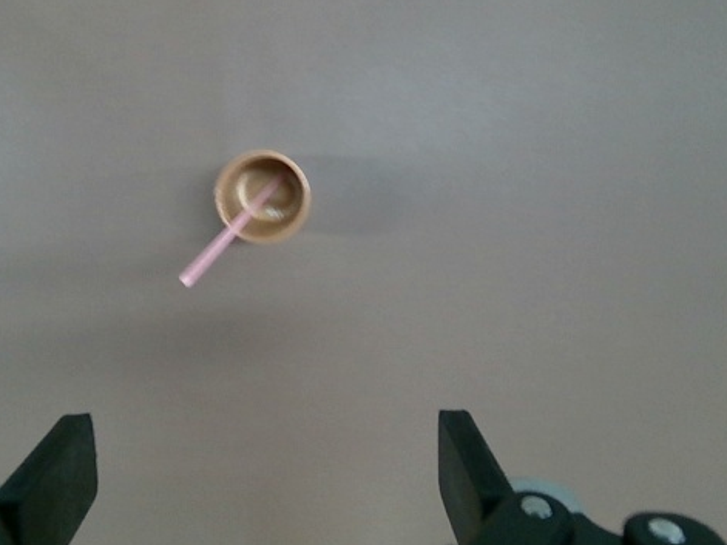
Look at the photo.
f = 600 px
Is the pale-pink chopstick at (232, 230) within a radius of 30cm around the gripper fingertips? No
